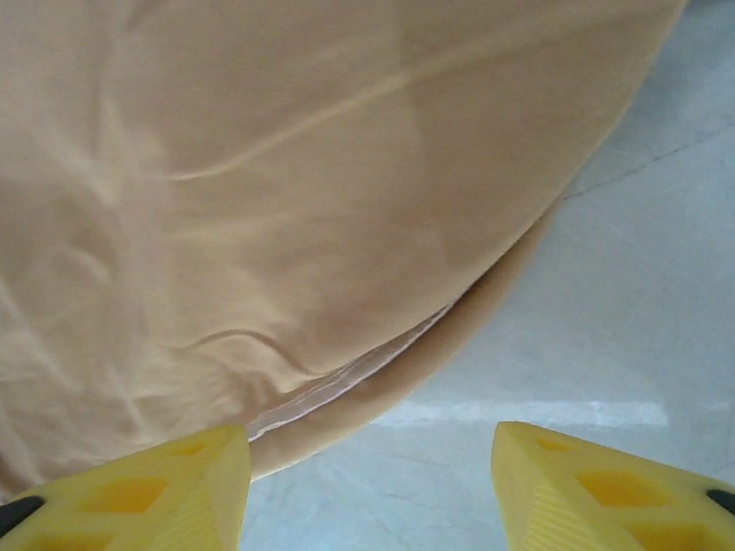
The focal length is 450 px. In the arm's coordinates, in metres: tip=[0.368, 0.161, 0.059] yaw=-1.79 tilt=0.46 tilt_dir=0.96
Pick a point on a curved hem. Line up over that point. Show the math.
Curved hem: pixel (379, 367)
Spot straight below the gripper: (431, 359)
Gap right in the image ~ -0.016 m
Gap up in the image ~ -0.006 m
Image right, in the arm's axes = (cos(yaw), sin(yaw)) = (cos(-1.79), sin(-1.79)) = (-0.217, -0.976)
Image up, in the arm's axes = (-sin(yaw), cos(yaw)) = (0.976, -0.217)
Move = gap right * image right + gap up * image up = -0.016 * (-0.217, -0.976) + (-0.006) * (0.976, -0.217) = (-0.002, 0.017) m
Target = tip + move = (0.368, 0.161) + (-0.002, 0.017) = (0.366, 0.178) m
Distance to move = sqrt((-0.002)**2 + 0.017**2) = 0.017 m
Lined up before the move (within 0.02 m)? 0.017 < 0.02, so yes
